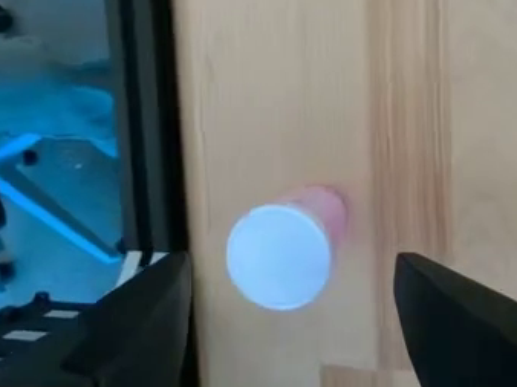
How far in front of the end effector tip, along its axis, is the pink-based bottle?
=> About 0.012 metres
how much to nudge the hand left or right for the pink-based bottle
=> Left 0.004 metres
